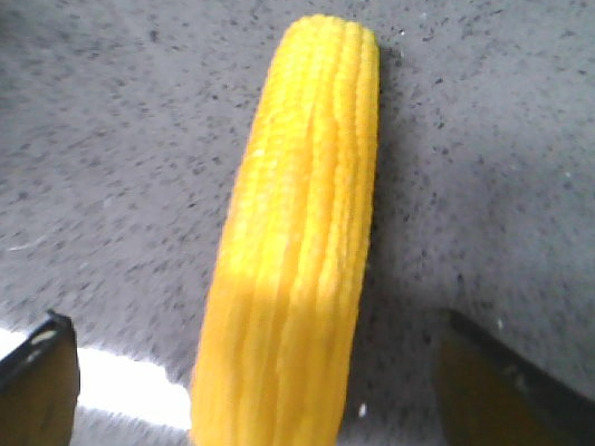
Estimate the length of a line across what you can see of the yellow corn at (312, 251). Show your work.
Real size: about 4.9 cm
Endpoints: (221, 237), (365, 259)
Size in pixels = sqrt((365 - 221)^2 + (259 - 237)^2) = 146 px
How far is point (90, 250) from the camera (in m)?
0.223
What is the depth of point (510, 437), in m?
0.085
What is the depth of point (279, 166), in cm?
17.9
